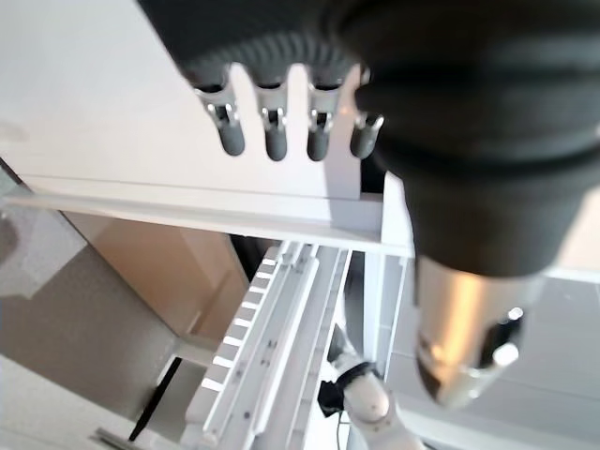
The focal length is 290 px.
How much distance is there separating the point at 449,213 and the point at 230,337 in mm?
452

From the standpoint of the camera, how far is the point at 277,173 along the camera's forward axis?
389mm

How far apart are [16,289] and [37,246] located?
0.388 ft

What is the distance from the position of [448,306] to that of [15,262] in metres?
1.020

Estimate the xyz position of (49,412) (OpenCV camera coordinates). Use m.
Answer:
(-0.724, 0.478, 0.818)

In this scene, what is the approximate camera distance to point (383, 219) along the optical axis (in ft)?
1.194

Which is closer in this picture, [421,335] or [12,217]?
[421,335]

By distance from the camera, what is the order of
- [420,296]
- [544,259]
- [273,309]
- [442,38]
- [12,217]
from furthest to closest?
[12,217] > [273,309] > [420,296] > [544,259] > [442,38]

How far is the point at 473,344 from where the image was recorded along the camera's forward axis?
0.093 metres

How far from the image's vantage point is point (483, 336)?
3.52 inches

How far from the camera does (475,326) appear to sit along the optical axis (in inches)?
3.45

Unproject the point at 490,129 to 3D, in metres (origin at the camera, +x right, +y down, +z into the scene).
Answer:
(0.031, -0.019, 0.050)

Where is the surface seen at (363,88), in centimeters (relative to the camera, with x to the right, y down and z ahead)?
(1.2, -3.3, 6.3)

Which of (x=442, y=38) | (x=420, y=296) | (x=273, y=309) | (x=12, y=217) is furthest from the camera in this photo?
(x=12, y=217)

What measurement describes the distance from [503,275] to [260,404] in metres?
0.397

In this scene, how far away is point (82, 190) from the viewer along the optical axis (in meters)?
0.586

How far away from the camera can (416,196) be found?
0.227ft

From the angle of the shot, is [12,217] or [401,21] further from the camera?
[12,217]

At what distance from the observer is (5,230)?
715 millimetres

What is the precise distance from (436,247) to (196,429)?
1.402 ft

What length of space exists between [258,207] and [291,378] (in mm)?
254

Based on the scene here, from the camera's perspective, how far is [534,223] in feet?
0.200

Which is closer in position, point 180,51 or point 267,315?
point 180,51
